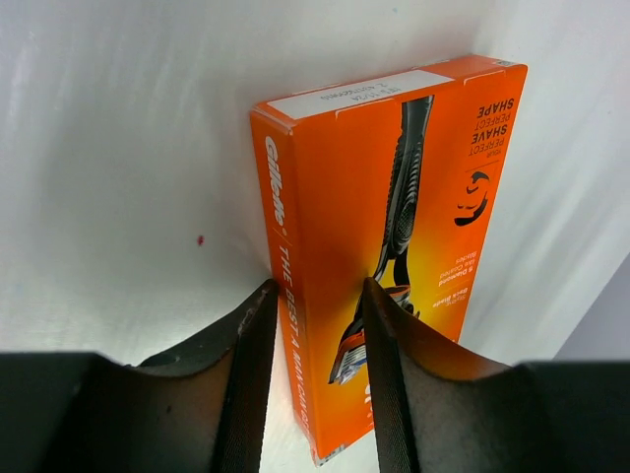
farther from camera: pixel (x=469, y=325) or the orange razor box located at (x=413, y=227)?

pixel (x=469, y=325)

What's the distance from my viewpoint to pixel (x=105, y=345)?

4.9 in

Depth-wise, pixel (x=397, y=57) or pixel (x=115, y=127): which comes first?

pixel (x=115, y=127)

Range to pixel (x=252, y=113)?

4.4 in

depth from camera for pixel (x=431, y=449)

2.4 in

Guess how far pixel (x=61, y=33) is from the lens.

3.2 in

